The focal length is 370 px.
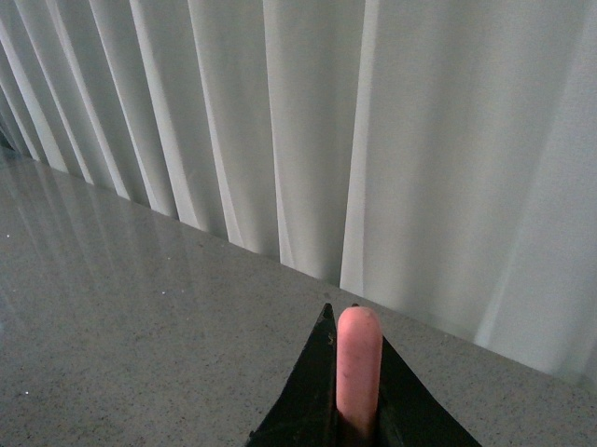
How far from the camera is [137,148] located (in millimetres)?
776

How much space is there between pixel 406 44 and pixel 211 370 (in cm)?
42.9

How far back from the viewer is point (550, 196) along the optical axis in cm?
34.2

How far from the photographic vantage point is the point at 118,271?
67.5cm

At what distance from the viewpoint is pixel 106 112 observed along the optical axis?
2.679ft

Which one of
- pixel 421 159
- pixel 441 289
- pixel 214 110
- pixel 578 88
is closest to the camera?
pixel 578 88

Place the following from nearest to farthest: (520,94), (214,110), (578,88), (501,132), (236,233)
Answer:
(578,88), (520,94), (501,132), (214,110), (236,233)

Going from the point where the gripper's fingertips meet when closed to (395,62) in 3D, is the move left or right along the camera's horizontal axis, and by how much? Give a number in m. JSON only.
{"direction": "right", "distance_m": 0.088}

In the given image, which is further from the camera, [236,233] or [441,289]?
[236,233]

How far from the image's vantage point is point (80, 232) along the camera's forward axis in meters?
0.836

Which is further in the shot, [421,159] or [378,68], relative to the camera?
[421,159]

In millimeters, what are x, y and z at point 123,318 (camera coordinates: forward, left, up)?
(558, 265, -136)

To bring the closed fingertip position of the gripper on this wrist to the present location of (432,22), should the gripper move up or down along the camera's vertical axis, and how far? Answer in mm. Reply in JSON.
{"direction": "up", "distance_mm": 217}

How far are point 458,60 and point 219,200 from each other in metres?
0.496

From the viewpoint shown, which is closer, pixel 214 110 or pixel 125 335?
pixel 125 335

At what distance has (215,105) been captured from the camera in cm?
56.2

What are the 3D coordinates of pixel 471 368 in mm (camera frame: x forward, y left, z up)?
(438, -205, -167)

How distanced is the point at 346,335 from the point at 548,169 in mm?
348

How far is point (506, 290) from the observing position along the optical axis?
419 mm

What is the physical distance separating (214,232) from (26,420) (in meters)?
0.440

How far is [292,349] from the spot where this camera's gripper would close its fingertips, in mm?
406

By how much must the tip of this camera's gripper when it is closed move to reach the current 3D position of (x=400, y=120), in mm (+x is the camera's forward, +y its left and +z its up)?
(301, -102, 139)

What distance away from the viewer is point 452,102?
15.39 inches

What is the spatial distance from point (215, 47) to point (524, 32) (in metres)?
0.379

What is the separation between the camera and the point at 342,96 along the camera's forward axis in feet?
1.527

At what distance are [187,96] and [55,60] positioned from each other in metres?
0.449

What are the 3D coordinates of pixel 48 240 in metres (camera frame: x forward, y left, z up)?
(0.809, 0.550, -0.028)
